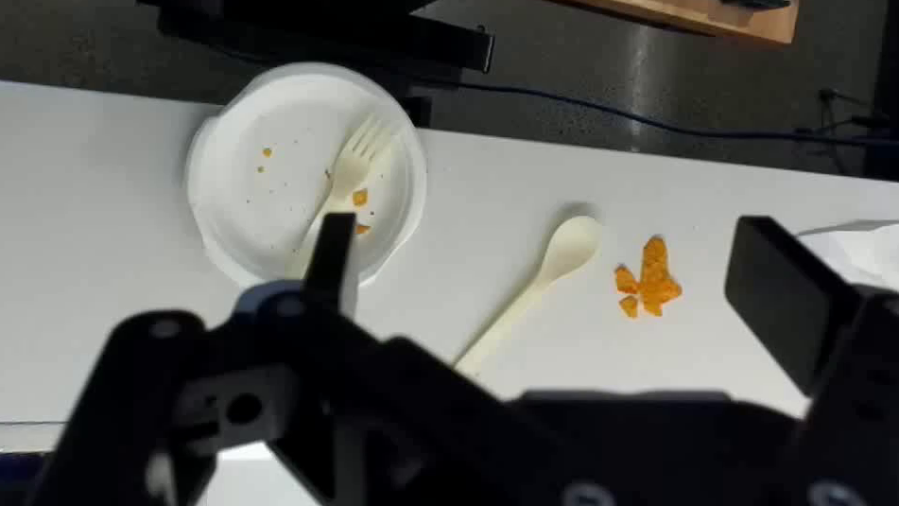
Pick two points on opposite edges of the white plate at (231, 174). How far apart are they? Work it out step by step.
Real size ≈ 15.1 cm
Edges: (186, 175), (425, 171)
Size in the image = √((425 - 186)² + (175 - 171)²) = 239 px
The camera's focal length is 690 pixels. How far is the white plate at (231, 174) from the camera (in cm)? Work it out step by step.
Distance from the camera = focal length · real size / size in the image = 690 · 15.1 / 239 = 43.6 cm
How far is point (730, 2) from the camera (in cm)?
56.2
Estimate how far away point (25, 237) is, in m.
0.413
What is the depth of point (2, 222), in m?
0.410
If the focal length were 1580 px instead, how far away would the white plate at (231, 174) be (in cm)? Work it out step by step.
Distance from the camera = focal length · real size / size in the image = 1580 · 15.1 / 239 = 99.8 cm
